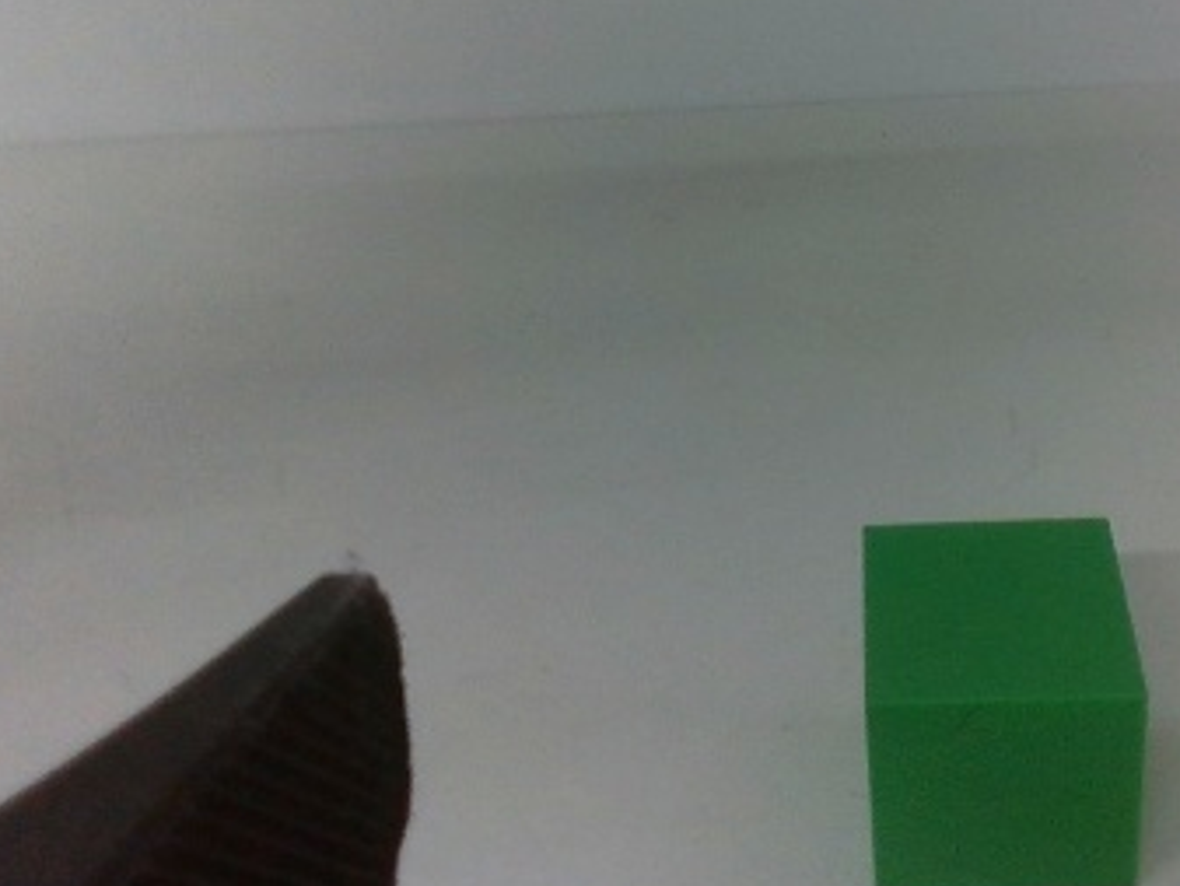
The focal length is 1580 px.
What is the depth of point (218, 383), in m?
0.49
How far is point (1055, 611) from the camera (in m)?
0.30
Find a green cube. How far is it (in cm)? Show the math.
Position in the image: (999, 691)
Edges: (867, 709), (1147, 704)
Apparent span = sqrt((1147 - 867)**2 + (709 - 704)**2) = 280 px
True span ~ 5.0 cm
Depth = focal length * true span / apparent span = 1580 * 5.0 / 280 = 28.2 cm
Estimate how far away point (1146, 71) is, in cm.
65.2
